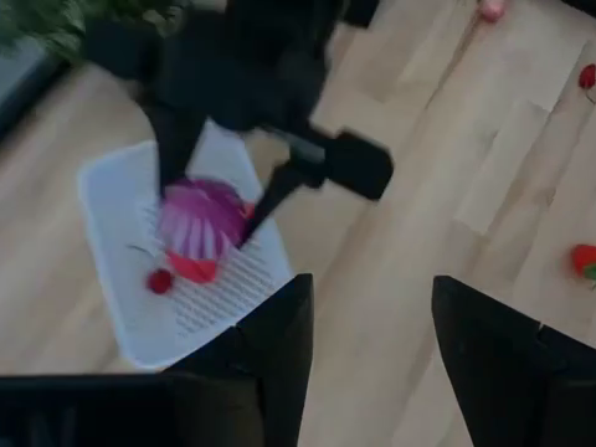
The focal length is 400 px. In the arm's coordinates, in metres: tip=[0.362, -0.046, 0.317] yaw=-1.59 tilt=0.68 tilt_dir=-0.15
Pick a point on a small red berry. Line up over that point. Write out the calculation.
Small red berry: pixel (159, 282)
Spot straight below the gripper: (314, 344)
Gap right in the picture ≈ -0.158 m
Gap up in the picture ≈ 0.058 m
Picture right, in the arm's axes = (cos(yaw), sin(yaw)) = (cos(-1.59), sin(-1.59)) = (-0.019, -1.000)
Picture up, in the arm's axes = (-sin(yaw), cos(yaw)) = (1.000, -0.019)
Move = gap right × picture right + gap up × picture up = -0.158 × (-0.019, -1.000) + 0.058 × (1.000, -0.019) = (0.061, 0.157) m
Goal = tip + move = (0.362, -0.046) + (0.061, 0.157) = (0.423, 0.111) m
Length of the move = √(0.061² + 0.157²) = 0.168 m
Lined up already (within 0.02 m)? 0.168 ≥ 0.02, so no
